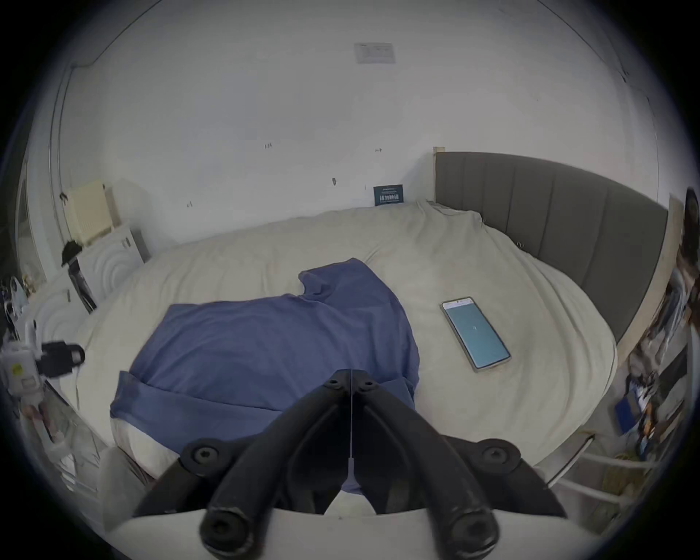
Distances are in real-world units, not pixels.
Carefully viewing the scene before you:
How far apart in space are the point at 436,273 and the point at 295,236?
22.99 inches

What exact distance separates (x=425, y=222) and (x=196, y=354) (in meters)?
0.834

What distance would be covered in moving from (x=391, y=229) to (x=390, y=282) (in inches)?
13.49

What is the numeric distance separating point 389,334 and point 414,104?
125.4 cm

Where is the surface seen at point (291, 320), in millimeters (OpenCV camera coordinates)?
(-115, 79, 394)

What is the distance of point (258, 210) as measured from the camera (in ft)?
3.732

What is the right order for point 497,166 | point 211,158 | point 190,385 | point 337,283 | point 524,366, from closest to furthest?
point 524,366, point 190,385, point 337,283, point 497,166, point 211,158

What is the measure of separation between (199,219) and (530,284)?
167.1 cm

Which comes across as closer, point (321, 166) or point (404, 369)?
point (404, 369)

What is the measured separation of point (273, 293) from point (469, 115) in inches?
57.64

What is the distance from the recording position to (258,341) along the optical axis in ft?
1.191

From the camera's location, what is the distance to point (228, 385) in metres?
0.283

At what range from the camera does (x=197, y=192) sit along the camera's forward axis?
102.5 cm

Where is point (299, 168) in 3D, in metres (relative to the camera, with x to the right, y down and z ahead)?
(-0.287, -0.629, 1.043)

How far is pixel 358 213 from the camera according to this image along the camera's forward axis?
3.305 ft

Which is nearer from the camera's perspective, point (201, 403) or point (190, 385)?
point (201, 403)

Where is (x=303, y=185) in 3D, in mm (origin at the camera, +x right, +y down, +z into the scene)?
(-264, -543, 1094)

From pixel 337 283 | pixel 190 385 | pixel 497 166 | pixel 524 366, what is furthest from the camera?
pixel 497 166

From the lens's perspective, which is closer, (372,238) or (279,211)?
(372,238)

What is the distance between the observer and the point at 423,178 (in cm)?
110.5

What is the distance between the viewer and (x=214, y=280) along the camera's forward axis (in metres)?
0.594

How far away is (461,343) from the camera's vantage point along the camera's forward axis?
312mm

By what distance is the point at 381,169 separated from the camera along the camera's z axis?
1.077 m
